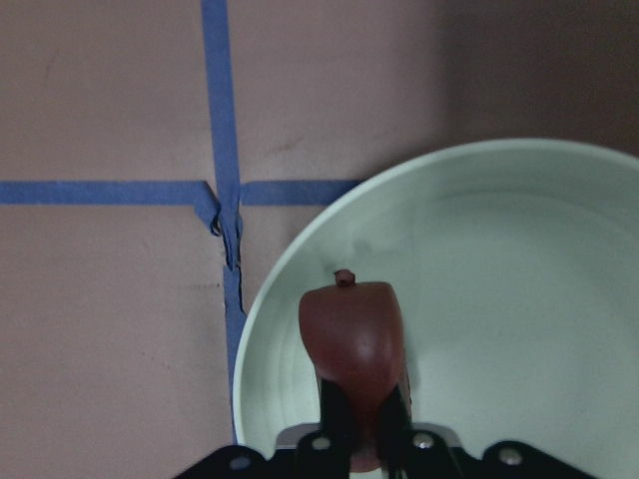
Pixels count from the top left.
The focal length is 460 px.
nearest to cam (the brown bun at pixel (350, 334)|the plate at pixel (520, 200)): The brown bun.
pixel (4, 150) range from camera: 19.6 cm.
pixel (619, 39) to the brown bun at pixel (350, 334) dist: 13.9 cm.
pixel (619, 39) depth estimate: 16.2 cm.
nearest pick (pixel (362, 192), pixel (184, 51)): Pixel (362, 192).
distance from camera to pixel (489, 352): 18.9 cm.
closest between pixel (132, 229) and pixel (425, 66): Pixel (425, 66).
